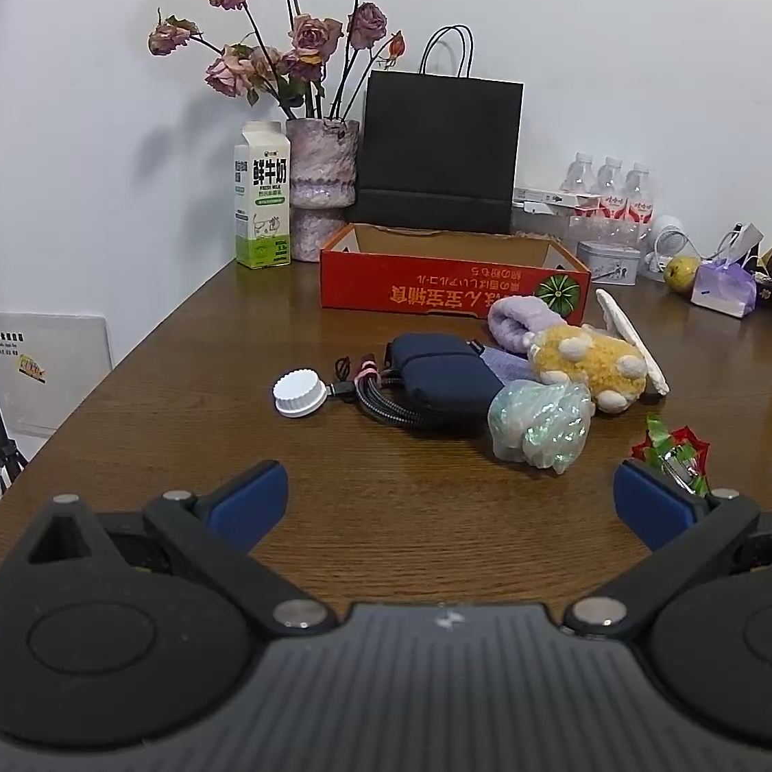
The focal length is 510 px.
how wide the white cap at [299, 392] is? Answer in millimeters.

That'd be about 41 millimeters.

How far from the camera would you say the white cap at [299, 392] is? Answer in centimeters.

About 36.5 centimeters from the camera.

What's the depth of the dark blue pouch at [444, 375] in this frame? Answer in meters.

It's 0.366 meters away.

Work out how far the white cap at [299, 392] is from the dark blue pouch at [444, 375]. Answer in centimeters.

They're about 10.8 centimeters apart.

